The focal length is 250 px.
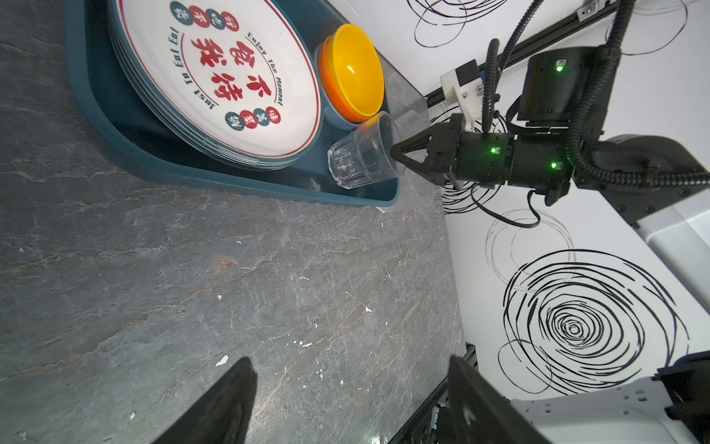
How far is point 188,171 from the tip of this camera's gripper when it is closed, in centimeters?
15.8

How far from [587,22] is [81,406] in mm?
1015

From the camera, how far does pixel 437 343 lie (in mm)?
553

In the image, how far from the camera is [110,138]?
0.14m

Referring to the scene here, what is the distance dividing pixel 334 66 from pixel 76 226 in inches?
11.35

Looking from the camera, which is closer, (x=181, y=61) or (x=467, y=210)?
(x=181, y=61)

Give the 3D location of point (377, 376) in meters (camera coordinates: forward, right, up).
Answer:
(0.387, 0.039, -0.220)

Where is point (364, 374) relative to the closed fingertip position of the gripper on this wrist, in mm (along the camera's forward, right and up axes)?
(271, 17, -154)

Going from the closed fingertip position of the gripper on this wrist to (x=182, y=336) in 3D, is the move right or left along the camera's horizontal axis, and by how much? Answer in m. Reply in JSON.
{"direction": "left", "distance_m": 0.144}

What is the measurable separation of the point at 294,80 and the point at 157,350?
0.30 meters

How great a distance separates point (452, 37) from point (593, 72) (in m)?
0.51

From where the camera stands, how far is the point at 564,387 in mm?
594

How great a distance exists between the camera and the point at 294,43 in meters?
0.31

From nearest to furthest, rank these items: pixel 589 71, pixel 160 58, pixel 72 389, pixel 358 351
pixel 72 389 → pixel 160 58 → pixel 589 71 → pixel 358 351

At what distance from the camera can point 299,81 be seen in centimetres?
31.2

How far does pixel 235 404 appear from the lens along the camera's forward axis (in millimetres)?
77

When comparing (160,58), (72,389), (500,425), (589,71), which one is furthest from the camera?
(589,71)

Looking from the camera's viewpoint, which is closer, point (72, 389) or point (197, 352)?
point (72, 389)

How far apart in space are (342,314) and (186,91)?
29.7 centimetres

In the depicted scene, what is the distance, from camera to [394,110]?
1.950 feet

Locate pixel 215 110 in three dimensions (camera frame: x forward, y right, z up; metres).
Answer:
(0.234, -0.130, 0.101)

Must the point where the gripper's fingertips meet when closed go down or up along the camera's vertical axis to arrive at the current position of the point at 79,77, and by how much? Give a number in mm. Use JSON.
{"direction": "up", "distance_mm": 125}

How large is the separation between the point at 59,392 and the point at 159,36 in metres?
0.25

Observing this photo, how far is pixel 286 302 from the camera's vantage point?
0.29 meters

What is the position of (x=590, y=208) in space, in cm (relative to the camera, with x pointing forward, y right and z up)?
(57.6, 55.3, 3.7)

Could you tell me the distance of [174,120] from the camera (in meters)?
0.20

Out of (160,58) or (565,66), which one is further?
(565,66)
